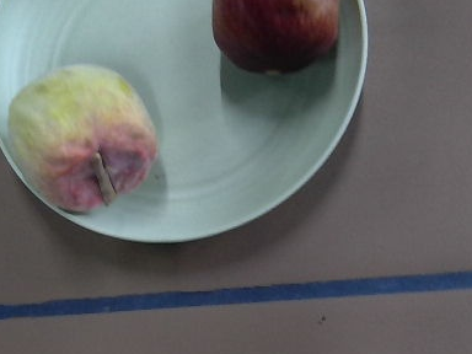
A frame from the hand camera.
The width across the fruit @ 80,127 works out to 7.3 centimetres.
